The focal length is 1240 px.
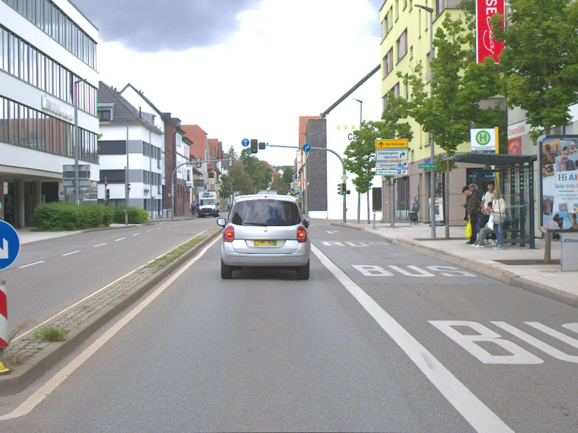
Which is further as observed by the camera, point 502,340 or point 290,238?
point 290,238

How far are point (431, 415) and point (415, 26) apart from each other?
70.2m

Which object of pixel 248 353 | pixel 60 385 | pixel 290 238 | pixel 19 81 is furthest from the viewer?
pixel 19 81

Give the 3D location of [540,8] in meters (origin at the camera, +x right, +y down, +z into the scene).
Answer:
(5.18, -4.26, 25.46)

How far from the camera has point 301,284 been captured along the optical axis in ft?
70.8

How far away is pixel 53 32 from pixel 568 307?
61.9 meters

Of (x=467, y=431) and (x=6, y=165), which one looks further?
(x=6, y=165)

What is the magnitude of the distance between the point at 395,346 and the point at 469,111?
2781 centimetres

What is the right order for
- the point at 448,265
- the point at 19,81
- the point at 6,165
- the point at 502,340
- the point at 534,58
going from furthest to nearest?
1. the point at 19,81
2. the point at 6,165
3. the point at 448,265
4. the point at 534,58
5. the point at 502,340

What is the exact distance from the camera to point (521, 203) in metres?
34.2

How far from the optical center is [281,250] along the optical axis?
21986 mm

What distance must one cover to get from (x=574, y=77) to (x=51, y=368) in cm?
1803

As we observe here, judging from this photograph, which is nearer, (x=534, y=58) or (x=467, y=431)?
(x=467, y=431)

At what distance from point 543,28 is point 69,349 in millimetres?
16630

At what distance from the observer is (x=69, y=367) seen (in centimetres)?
1086

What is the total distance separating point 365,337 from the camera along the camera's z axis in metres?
13.7

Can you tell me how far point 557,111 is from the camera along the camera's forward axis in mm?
25841

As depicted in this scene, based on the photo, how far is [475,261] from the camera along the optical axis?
2750 cm

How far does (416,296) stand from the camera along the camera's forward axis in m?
19.3

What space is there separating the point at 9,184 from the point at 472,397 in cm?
5783

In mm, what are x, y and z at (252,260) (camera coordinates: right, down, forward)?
(-646, 774, 21985)

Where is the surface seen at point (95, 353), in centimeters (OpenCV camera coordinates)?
(-186, 131, 1190)

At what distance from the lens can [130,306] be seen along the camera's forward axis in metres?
16.0
